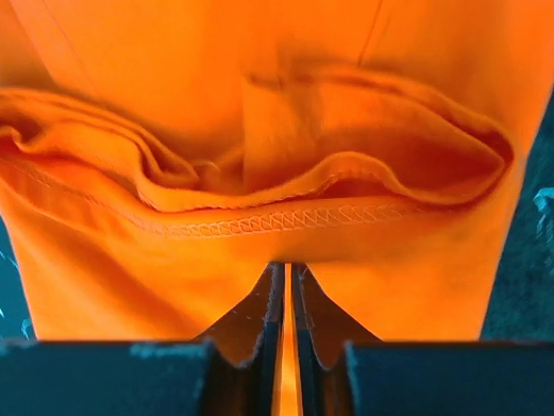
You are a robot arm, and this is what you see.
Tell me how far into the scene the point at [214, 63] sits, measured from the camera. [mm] 151 millimeters
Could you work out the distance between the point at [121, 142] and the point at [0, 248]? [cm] 13.0 centimeters
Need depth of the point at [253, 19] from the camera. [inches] 5.6 inches
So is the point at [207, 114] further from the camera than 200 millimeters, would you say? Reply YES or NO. NO
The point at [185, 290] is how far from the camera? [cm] 18.7 centimeters
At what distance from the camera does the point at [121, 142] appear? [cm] 16.6 centimeters
